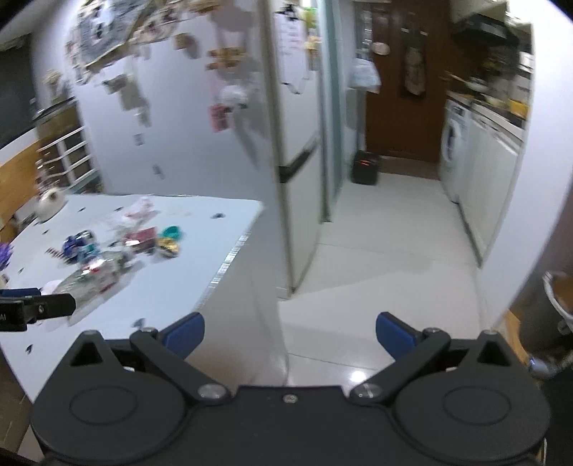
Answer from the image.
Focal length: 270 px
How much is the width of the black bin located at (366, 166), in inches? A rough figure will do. 10 inches
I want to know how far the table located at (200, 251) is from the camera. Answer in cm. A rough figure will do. 55 centimeters
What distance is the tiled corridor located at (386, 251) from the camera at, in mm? 1616 millimeters
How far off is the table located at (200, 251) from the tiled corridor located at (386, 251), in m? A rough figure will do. 1.33 meters
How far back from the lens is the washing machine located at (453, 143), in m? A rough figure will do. 1.82 meters
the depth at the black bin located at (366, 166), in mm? 2215 millimeters
